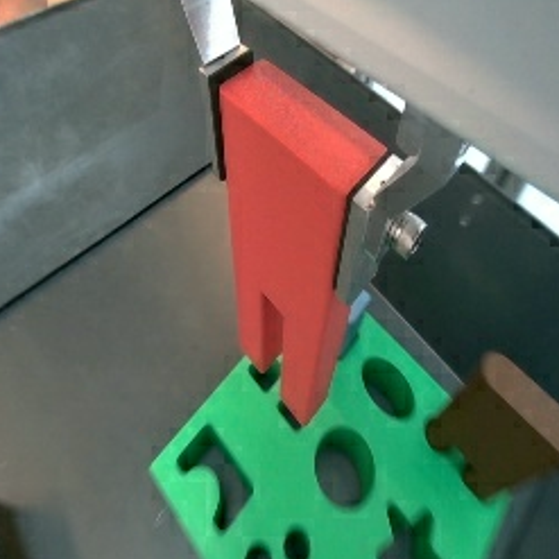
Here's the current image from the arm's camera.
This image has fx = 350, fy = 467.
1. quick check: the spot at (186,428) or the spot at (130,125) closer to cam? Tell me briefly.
That's the spot at (186,428).
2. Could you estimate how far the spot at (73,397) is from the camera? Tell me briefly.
It's roughly 36.7 cm from the lens.
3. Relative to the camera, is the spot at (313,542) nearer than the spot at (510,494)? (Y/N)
Y
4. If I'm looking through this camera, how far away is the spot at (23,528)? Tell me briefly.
Depth: 31.3 cm.
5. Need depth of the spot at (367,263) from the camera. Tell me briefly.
It's about 11.9 cm away.
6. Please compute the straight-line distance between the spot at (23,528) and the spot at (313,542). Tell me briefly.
Just about 26.3 cm.
